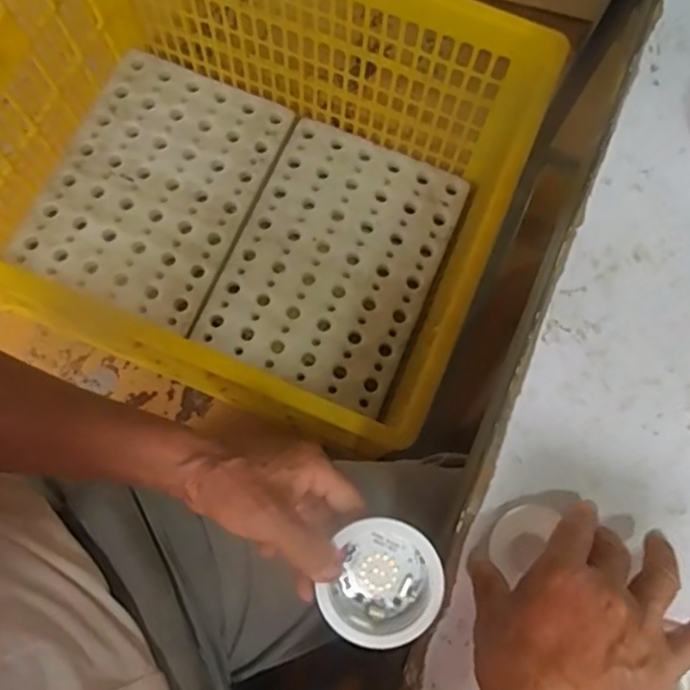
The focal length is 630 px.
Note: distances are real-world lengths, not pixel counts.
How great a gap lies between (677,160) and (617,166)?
0.046m

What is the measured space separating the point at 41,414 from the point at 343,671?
1.125 ft

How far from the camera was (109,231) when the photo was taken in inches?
47.81

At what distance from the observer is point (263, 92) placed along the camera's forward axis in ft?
4.250

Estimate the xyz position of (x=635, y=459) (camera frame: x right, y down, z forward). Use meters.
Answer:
(0.190, 0.075, 0.414)

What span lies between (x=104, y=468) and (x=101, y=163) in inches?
40.97

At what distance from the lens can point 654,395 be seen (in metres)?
0.425

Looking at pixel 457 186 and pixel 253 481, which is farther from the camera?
pixel 457 186

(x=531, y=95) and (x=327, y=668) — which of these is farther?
(x=531, y=95)

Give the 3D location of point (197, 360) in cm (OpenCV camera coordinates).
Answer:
(-18.7, 1.9, 80.5)

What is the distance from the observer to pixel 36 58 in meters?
1.153

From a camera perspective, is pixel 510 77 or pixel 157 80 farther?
pixel 157 80

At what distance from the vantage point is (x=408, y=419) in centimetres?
76.8

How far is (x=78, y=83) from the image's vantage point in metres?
1.251

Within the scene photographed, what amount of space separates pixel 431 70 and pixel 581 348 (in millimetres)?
757

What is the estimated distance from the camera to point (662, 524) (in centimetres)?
40.2

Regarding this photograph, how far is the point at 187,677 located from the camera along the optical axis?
41.4 cm

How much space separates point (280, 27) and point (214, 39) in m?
0.179

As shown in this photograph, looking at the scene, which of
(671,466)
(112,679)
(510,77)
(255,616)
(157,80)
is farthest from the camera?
(157,80)

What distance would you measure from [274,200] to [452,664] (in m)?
0.998

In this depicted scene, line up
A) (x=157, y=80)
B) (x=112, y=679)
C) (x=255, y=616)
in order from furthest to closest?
(x=157, y=80)
(x=255, y=616)
(x=112, y=679)

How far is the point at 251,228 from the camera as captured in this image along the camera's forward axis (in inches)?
47.81

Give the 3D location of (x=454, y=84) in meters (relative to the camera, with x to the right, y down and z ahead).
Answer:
(0.182, -0.432, 1.051)
